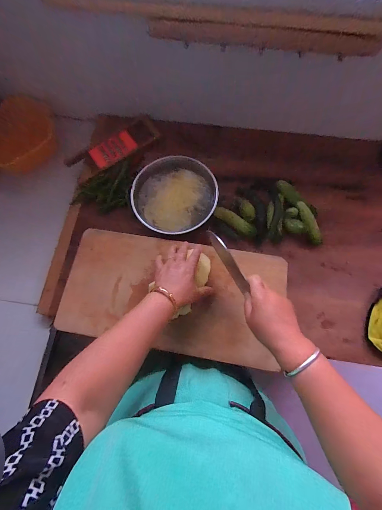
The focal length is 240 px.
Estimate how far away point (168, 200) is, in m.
0.559
